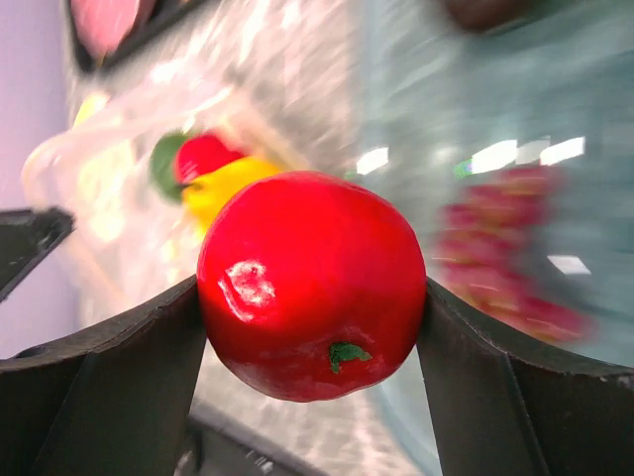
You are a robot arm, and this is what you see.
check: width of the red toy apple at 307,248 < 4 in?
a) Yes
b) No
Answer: a
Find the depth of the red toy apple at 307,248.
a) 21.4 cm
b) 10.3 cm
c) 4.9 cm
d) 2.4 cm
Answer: b
